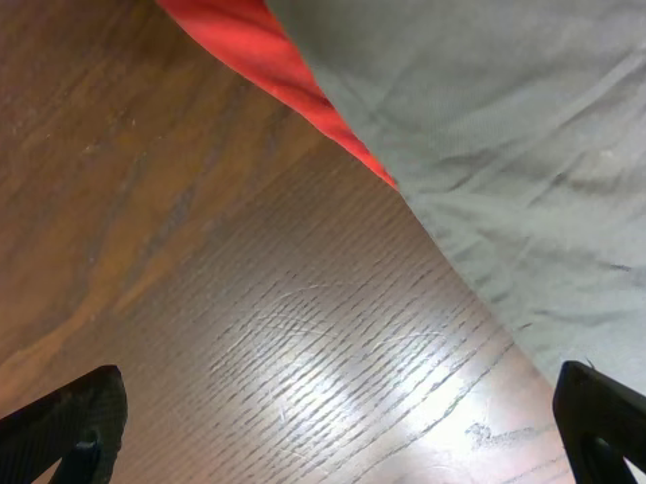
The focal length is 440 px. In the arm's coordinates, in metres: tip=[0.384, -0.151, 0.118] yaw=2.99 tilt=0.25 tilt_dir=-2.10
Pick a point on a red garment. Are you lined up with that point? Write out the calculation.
Red garment: at (234, 27)
Spot straight below the gripper: (314, 261)
Offset right in the image ≈ -0.033 m
Offset up in the image ≈ 0.104 m
Image right, in the arm's axes = (cos(yaw), sin(yaw)) = (cos(2.99), sin(2.99)) = (-0.989, 0.151)
Image up, in the arm's axes = (-sin(yaw), cos(yaw)) = (-0.151, -0.989)
Move = offset right · image right + offset up · image up = -0.033 · (-0.989, 0.151) + 0.104 · (-0.151, -0.989) = (0.017, -0.108) m
Goal = tip + move = (0.384, -0.151) + (0.017, -0.108) = (0.401, -0.259) m
Distance to move = √(0.017² + (-0.108)²) = 0.109 m
Lined up (within 0.02 m)? 0.109 ≥ 0.02, so no
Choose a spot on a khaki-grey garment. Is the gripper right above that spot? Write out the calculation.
Khaki-grey garment: at (560, 118)
Spot straight below the gripper: (314, 261)
Offset right in the image ≈ 0.109 m
Offset up in the image ≈ 0.068 m
Image right, in the arm's axes = (cos(yaw), sin(yaw)) = (cos(2.99), sin(2.99)) = (-0.989, 0.151)
Image up, in the arm's axes = (-sin(yaw), cos(yaw)) = (-0.151, -0.989)
Move = offset right · image right + offset up · image up = 0.109 · (-0.989, 0.151) + 0.068 · (-0.151, -0.989) = (-0.118, -0.051) m
Goal = tip + move = (0.384, -0.151) + (-0.118, -0.051) = (0.266, -0.202) m
Distance to move = √((-0.118)² + (-0.051)²) = 0.129 m
Lined up (within 0.02 m)? 0.129 ≥ 0.02, so no
